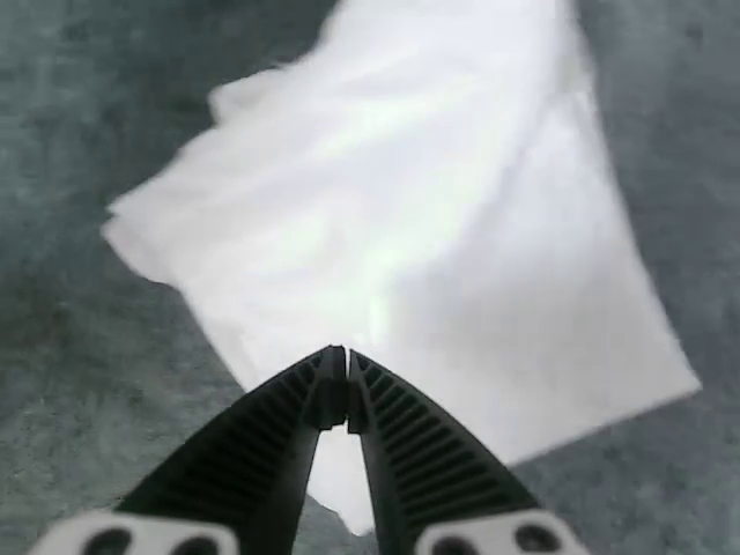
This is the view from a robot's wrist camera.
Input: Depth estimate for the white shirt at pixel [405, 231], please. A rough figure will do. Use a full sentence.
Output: The estimated depth of the white shirt at pixel [405, 231] from the camera is 19 centimetres.
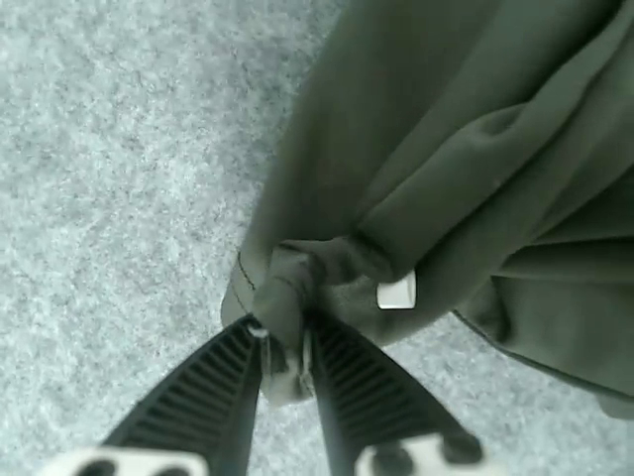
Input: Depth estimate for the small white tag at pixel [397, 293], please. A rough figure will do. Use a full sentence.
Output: The estimated depth of the small white tag at pixel [397, 293] from the camera is 14 centimetres.
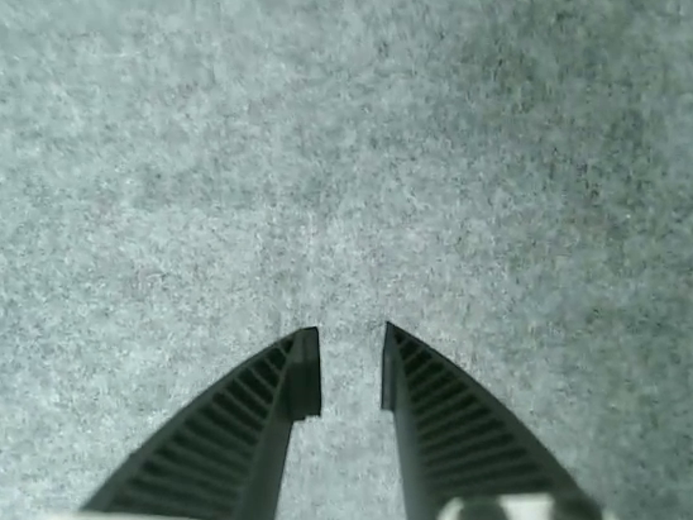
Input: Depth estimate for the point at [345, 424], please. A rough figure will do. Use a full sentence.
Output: The estimated depth of the point at [345, 424] from the camera is 26 centimetres.
